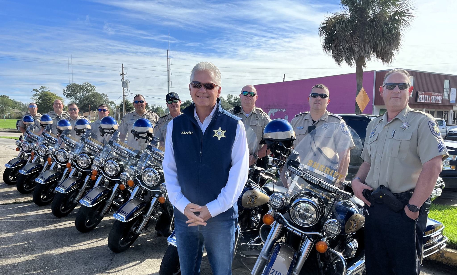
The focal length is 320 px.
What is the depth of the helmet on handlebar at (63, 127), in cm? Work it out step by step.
Edges: (56, 126), (71, 126)
Actual span ≈ 29.3 cm
Apparent span = 71 - 56 = 15 px
Distance = focal length * actual span / apparent span = 320 * 29.3 / 15 = 625.1 cm
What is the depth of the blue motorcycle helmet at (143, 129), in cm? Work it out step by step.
Edges: (142, 117), (142, 138)
Actual span ≈ 27.5 cm
Apparent span = 138 - 117 = 21 px
Distance = focal length * actual span / apparent span = 320 * 27.5 / 21 = 419.0 cm
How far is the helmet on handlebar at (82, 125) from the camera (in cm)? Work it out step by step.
Edges: (80, 118), (80, 135)
Actual span ≈ 29.9 cm
Apparent span = 135 - 118 = 17 px
Distance = focal length * actual span / apparent span = 320 * 29.9 / 17 = 562.8 cm
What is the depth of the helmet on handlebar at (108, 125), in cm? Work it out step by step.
Edges: (98, 125), (118, 125)
Actual span ≈ 30.3 cm
Apparent span = 118 - 98 = 20 px
Distance = focal length * actual span / apparent span = 320 * 30.3 / 20 = 484.8 cm
